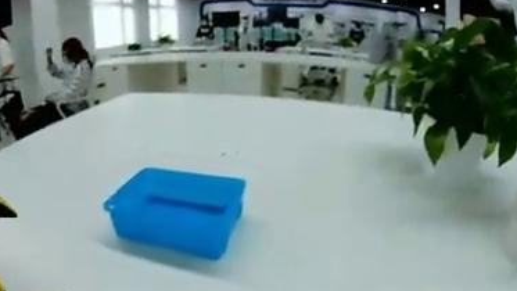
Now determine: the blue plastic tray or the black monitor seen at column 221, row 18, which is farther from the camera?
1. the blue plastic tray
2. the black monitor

2.

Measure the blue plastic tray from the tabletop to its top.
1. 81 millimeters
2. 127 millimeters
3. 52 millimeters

3.

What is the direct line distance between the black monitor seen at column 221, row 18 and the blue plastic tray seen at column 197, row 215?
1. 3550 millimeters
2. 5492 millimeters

2.

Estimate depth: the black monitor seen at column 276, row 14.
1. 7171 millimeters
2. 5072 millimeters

2.

